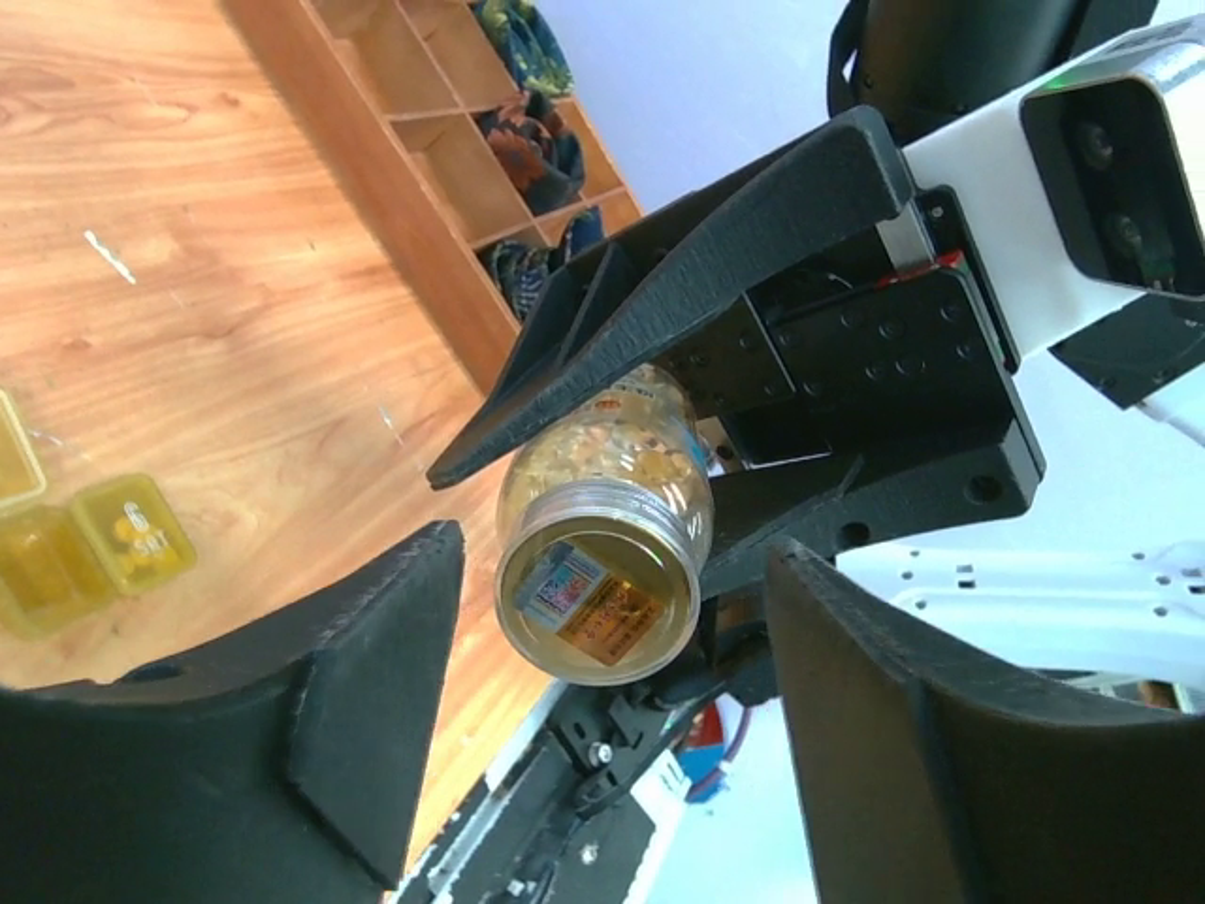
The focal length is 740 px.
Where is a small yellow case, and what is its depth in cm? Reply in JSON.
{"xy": [123, 516], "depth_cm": 26.2}
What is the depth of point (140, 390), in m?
0.31
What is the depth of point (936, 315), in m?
0.17
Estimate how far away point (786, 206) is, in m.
0.15
